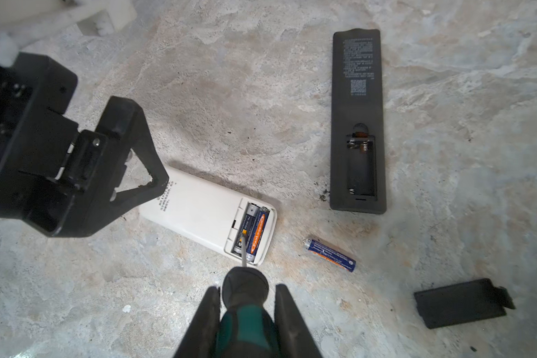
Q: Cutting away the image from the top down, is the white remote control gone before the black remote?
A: no
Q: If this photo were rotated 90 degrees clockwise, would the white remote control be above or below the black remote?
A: above
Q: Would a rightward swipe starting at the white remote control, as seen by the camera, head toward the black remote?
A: yes
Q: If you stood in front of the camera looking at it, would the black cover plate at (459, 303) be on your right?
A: no
